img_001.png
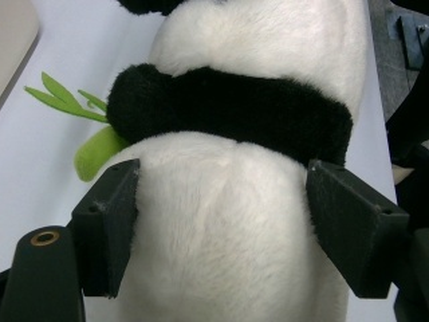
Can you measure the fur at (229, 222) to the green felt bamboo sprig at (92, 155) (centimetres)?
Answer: 7.3 centimeters.
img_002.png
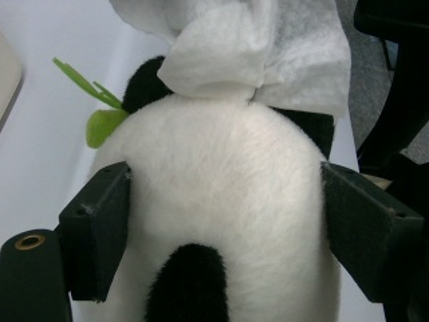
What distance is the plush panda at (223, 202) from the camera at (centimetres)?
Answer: 7.3 centimeters.
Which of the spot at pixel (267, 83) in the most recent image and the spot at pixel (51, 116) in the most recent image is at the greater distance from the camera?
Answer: The spot at pixel (51, 116) in the most recent image.
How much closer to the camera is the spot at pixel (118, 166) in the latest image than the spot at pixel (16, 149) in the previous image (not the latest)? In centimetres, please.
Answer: 14.5 centimeters.
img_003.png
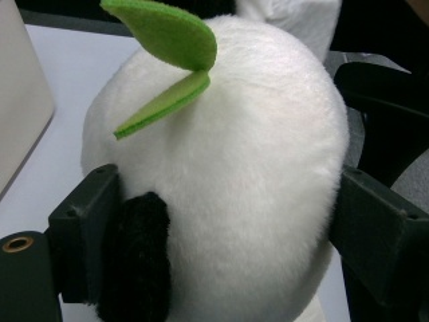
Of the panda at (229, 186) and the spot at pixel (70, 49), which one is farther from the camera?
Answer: The spot at pixel (70, 49).
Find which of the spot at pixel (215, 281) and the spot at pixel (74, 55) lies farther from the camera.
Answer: The spot at pixel (74, 55).
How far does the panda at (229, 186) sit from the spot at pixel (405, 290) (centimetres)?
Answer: 4.3 centimeters.
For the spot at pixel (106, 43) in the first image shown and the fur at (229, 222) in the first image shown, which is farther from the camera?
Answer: The spot at pixel (106, 43) in the first image shown.
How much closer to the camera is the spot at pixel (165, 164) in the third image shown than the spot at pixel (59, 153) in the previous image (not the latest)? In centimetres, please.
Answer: 17.8 centimeters.
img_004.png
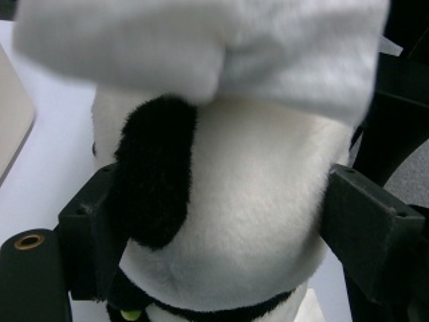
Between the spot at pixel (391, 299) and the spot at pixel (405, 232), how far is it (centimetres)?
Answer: 1.7 centimeters.
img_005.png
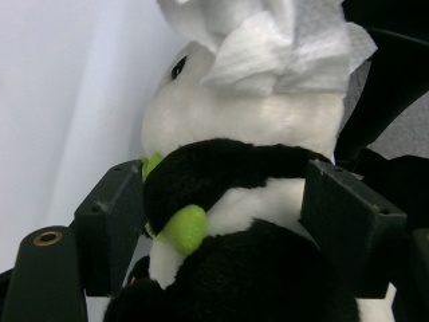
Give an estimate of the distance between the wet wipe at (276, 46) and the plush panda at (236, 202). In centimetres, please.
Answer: 6.2 centimeters.
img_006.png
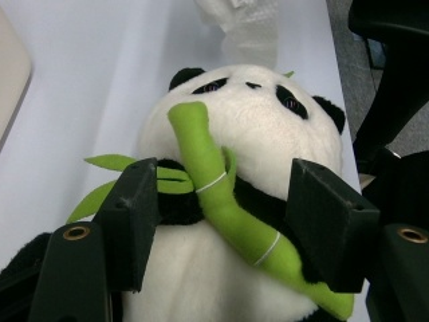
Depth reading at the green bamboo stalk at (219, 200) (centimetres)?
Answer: 13.2 centimeters.
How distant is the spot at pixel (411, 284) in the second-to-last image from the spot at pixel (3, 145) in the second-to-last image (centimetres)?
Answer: 28.9 centimeters.
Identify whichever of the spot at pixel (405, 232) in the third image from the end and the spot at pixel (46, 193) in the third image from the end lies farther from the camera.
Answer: The spot at pixel (46, 193) in the third image from the end.
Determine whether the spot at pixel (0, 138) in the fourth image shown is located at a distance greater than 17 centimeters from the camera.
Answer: Yes.
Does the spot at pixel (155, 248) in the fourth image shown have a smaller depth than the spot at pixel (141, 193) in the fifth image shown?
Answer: Yes.
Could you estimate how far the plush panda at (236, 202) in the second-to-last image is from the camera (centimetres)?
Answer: 12.0 centimeters.
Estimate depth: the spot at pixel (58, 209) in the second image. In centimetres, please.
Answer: 23.3 centimeters.
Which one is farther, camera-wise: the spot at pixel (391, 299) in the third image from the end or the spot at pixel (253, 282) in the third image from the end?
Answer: The spot at pixel (253, 282) in the third image from the end.
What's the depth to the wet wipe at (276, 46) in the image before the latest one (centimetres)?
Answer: 11.0 centimeters.
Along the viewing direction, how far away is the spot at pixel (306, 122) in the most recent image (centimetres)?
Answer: 17.5 centimeters.
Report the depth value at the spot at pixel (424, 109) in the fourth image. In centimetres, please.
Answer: 34.2 centimeters.
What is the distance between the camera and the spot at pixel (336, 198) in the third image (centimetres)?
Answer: 8.1 centimeters.
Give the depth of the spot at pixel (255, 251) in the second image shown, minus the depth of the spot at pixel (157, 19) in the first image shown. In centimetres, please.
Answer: -22.3 centimeters.
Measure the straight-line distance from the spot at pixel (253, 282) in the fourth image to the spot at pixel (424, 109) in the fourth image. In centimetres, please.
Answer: 34.9 centimeters.
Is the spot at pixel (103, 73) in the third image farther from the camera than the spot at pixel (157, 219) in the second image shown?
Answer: Yes.
